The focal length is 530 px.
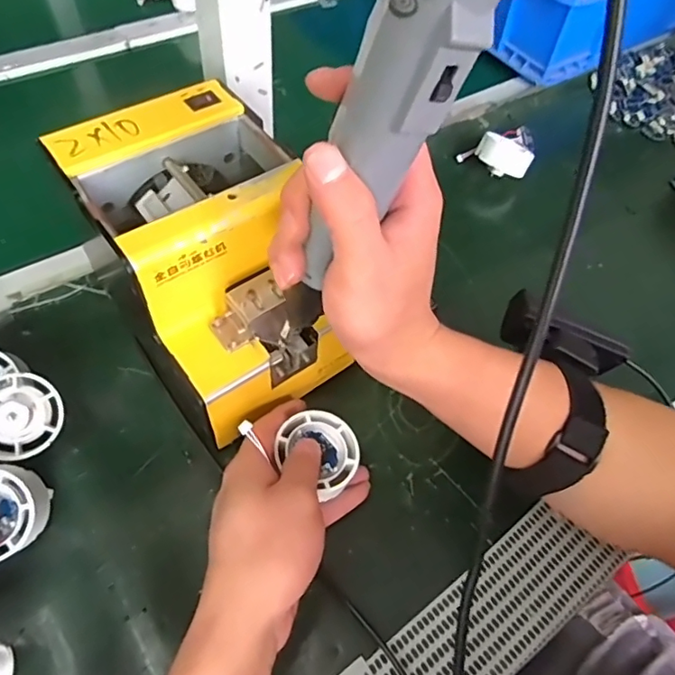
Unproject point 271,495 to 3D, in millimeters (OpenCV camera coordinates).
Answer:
(-34, 80, 270)

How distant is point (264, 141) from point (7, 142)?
0.84m

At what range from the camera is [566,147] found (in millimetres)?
570

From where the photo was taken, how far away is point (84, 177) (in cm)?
31.3

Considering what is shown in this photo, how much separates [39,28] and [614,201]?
0.95 metres

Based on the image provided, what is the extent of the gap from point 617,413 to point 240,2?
35.6 cm

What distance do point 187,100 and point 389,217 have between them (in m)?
0.19

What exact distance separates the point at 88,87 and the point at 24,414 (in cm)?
86.1

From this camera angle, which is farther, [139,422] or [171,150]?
[139,422]

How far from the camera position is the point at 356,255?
0.21 meters

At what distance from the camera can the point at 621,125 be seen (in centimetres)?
62.2

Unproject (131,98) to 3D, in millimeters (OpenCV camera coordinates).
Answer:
(-390, -452, 1004)

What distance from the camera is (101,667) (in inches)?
11.43

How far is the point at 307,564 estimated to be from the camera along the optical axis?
0.26m

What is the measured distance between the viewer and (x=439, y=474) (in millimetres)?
371

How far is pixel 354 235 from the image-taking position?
0.21m

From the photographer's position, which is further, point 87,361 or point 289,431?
point 87,361

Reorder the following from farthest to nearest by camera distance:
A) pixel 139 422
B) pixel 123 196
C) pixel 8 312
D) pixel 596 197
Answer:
pixel 596 197, pixel 8 312, pixel 139 422, pixel 123 196

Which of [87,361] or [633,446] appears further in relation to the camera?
[87,361]

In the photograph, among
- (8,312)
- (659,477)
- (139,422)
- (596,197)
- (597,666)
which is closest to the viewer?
(659,477)

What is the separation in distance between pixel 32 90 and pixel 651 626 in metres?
1.18

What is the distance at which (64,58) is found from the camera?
2.089 ft

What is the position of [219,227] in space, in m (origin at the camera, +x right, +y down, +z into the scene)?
(-0.066, -0.061, 0.296)
